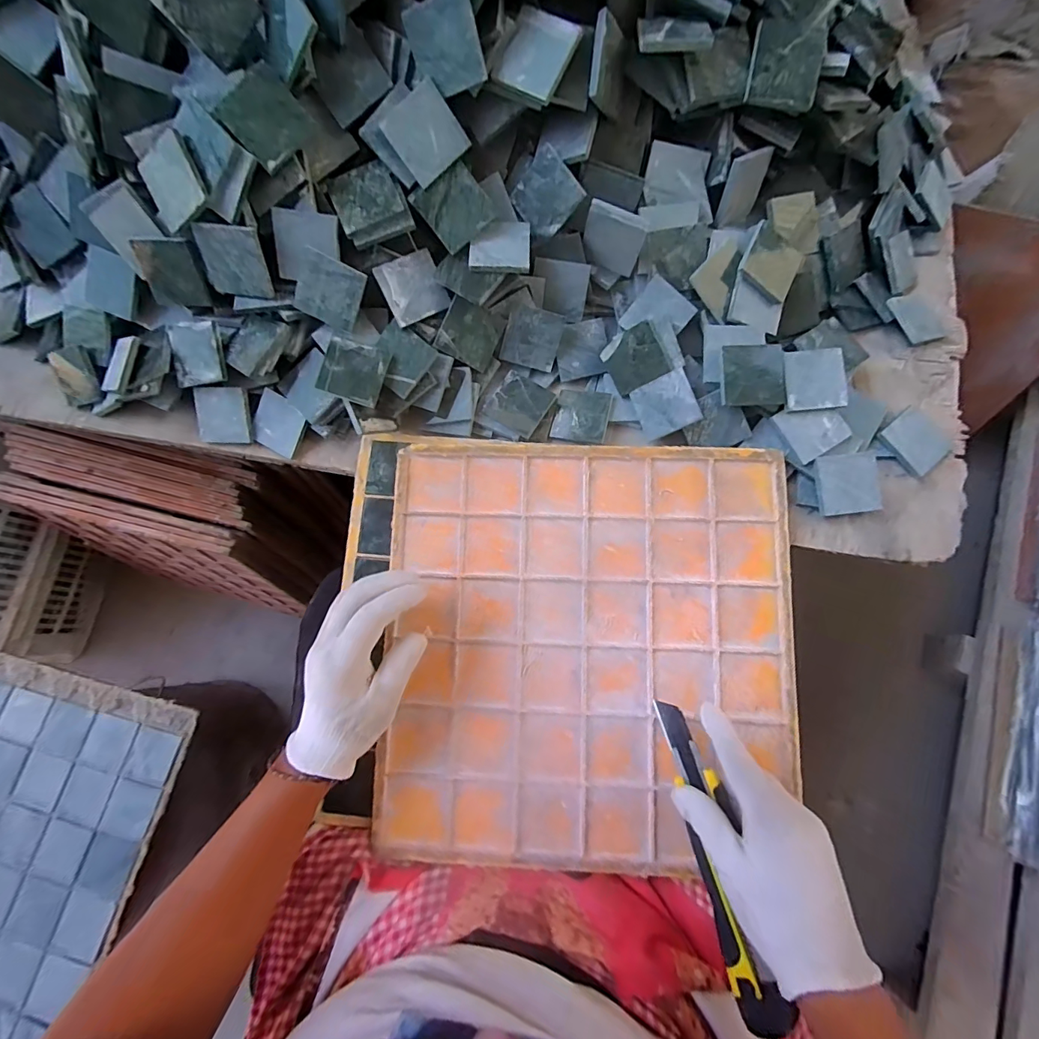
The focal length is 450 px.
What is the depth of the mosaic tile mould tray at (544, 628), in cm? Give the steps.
Edge pixels: (344, 583), (790, 583)
Real span ~ 36.1 cm
Span in the image = 790 - 344 = 446 px
Depth = focal length * real span / span in the image = 450 * 36.1 / 446 = 36.4 cm
